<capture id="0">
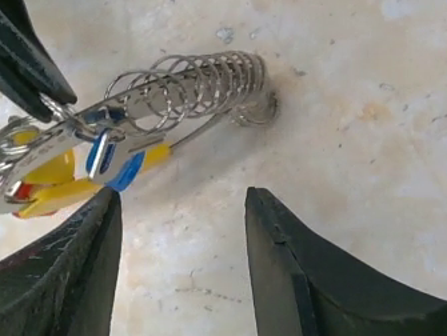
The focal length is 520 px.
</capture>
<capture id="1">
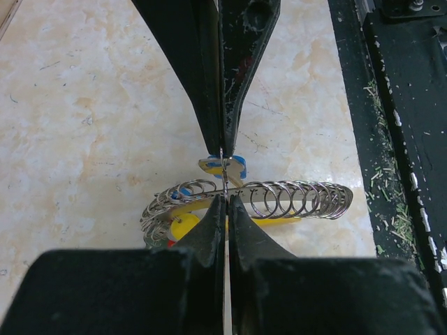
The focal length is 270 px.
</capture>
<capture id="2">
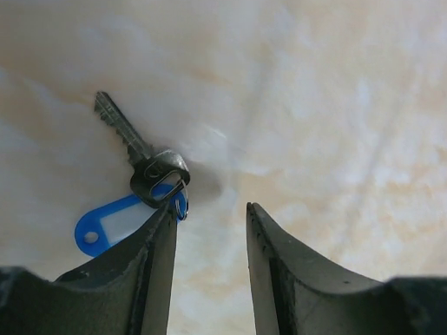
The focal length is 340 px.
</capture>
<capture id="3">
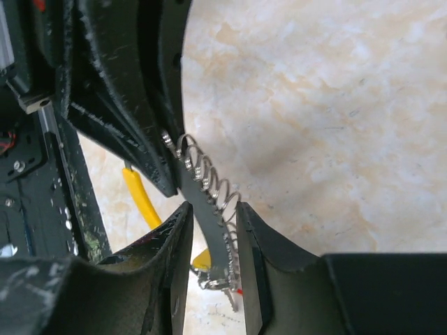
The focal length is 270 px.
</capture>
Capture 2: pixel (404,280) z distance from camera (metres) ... 0.03
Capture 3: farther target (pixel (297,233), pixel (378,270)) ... pixel (297,233)
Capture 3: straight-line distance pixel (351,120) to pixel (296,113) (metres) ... 0.06
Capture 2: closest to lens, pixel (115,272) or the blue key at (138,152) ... pixel (115,272)
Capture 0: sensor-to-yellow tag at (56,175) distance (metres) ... 0.19
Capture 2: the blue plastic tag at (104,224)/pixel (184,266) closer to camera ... blue plastic tag at (104,224)
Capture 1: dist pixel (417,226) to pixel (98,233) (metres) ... 0.27
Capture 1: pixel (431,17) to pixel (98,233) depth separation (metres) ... 0.06
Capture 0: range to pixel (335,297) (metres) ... 0.07
